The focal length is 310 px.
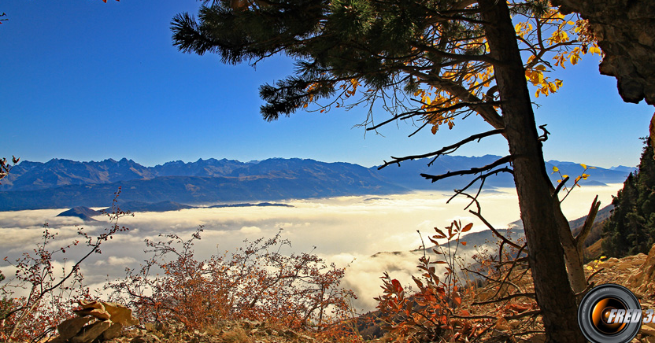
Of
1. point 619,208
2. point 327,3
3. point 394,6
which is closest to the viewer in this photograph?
point 394,6

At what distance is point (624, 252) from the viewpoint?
24.0 meters

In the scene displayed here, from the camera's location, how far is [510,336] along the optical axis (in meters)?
2.79

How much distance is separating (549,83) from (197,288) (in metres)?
6.46

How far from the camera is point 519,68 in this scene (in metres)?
2.62

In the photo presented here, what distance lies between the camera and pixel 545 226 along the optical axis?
2396 mm

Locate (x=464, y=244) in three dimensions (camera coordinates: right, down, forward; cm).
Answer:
(144, 76, 320)

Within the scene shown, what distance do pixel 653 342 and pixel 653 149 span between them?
1.74 meters

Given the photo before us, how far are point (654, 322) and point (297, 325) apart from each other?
4.65 metres

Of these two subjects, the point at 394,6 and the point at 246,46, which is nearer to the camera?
the point at 394,6

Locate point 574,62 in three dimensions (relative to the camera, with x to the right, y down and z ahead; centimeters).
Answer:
(317, -140, 393)

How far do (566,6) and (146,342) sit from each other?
5.47 m

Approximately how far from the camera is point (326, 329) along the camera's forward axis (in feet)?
17.3

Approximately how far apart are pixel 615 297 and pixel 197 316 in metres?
5.04

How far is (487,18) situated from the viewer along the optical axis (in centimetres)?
279

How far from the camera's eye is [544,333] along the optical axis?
268 cm

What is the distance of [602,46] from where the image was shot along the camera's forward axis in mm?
2377

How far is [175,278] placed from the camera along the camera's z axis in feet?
19.0

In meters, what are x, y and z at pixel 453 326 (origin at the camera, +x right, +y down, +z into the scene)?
(1.31, 1.62, 3.19)

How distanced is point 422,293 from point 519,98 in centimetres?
193

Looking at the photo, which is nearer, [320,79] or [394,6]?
[394,6]

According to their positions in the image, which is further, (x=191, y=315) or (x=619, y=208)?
(x=619, y=208)

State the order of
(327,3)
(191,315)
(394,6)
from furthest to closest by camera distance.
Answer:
(191,315) → (327,3) → (394,6)
